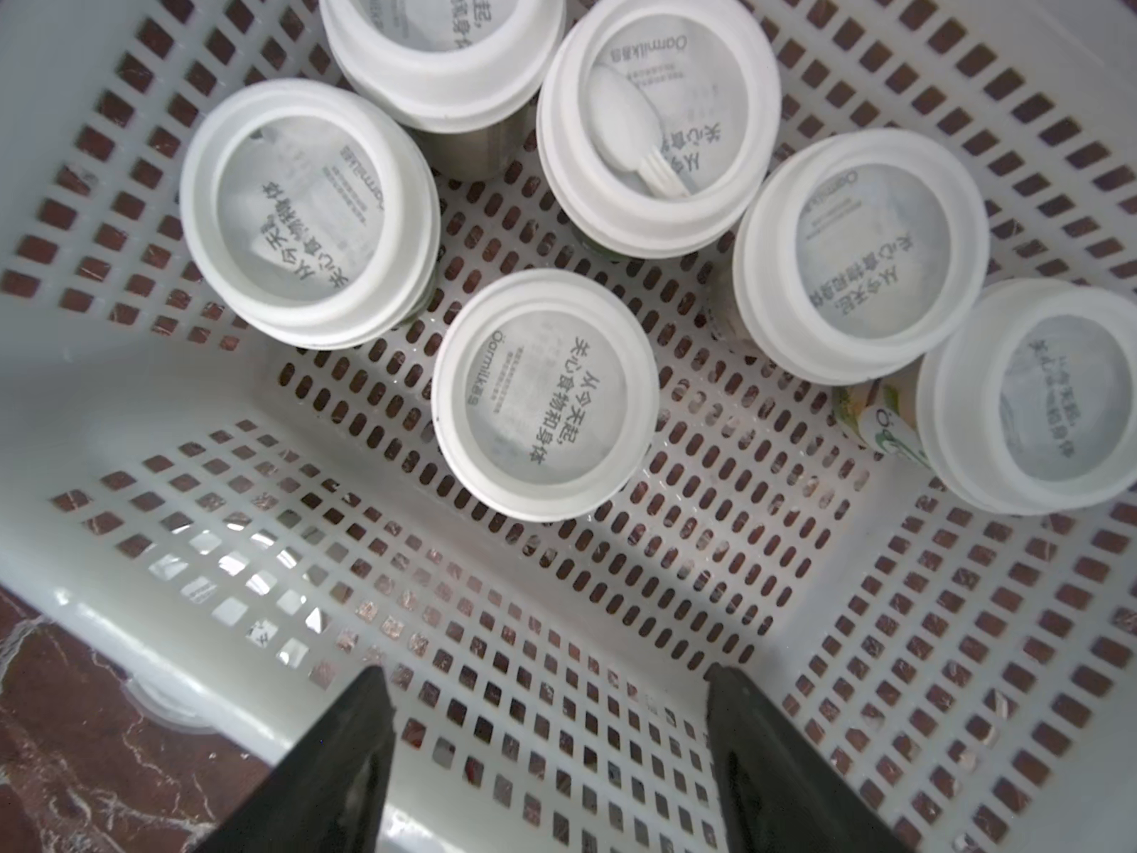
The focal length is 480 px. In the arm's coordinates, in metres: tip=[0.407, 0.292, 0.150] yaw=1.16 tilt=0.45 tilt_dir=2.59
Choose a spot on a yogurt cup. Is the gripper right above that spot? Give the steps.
Yogurt cup: pixel (546, 374)
Spot straight below the gripper: (530, 530)
Offset right in the picture ≈ 0.002 m
Offset up in the picture ≈ 0.062 m
Picture right, in the arm's axes = (cos(yaw), sin(yaw)) = (cos(1.16), sin(1.16)) = (0.399, 0.917)
Picture up, in the arm's axes = (-sin(yaw), cos(yaw)) = (-0.917, 0.399)
Move = offset right × picture right + offset up × picture up = 0.002 × (0.399, 0.917) + 0.062 × (-0.917, 0.399) = (-0.056, 0.027) m
Target = tip + move = (0.407, 0.292) + (-0.056, 0.027) = (0.351, 0.319) m
Distance to move = √((-0.056)² + 0.027²) = 0.062 m
Lined up (within 0.02 m)? 0.062 ≥ 0.02, so no
